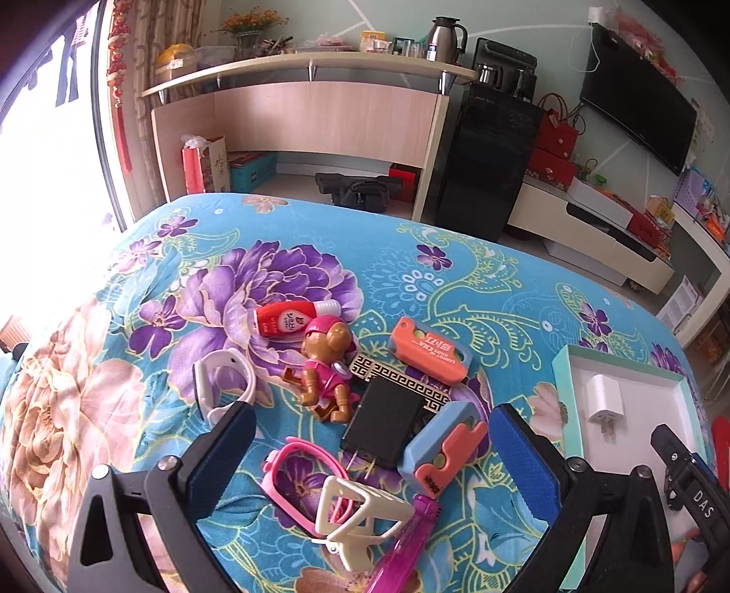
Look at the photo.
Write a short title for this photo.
Small items on floral fabric
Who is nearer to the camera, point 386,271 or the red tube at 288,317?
red tube at 288,317
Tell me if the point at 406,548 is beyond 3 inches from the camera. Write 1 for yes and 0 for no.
1
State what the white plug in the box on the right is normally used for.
It is normally plugged into a wall outlet to power or charge an electronic device.
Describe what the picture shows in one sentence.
A gripper reaches over a blue floral cloth scattered with small items, including a toy figure, a black power adapter and a red tube, with a box holding a white plug to the right and a shelf and a wall-mounted TV behind.
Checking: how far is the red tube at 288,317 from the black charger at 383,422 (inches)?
4.6
